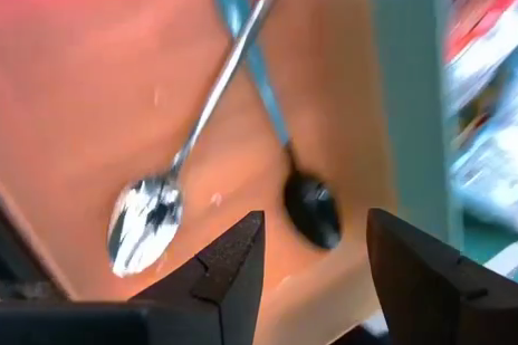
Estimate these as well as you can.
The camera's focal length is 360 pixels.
Question: Does sliding the black spoon @ (309, 202) across to the orange-brown board @ (76, 44) bring it closer to the camera or take it farther from the camera?
[A] farther
[B] closer
Answer: B

Question: Looking at this wrist camera image, in which direction, left or right, would the steel spoon @ (145, 218) have to be shifted to sit in line with the gripper?
[A] left
[B] right
Answer: B

Question: In the photo, is the black spoon @ (309, 202) further right or further left than the steel spoon @ (145, 218)?
[A] right
[B] left
Answer: A

Question: Can you tell me whether the gripper should move up or down in the image to get away from the orange-brown board @ (76, 44)?
[A] down
[B] up
Answer: A

Question: The orange-brown board @ (76, 44) stays where it is. Does the black spoon @ (309, 202) need to be moved left or right to reach it?
[A] left
[B] right
Answer: A

Question: Image-space vertical direction needed to move the steel spoon @ (145, 218) onto the orange-brown board @ (76, 44): up or down?
[A] down
[B] up
Answer: B

Question: The black spoon @ (309, 202) doesn't move. Which direction in the frame, up or down, does the orange-brown board @ (76, 44) have to travel to reach it?
[A] down
[B] up
Answer: A

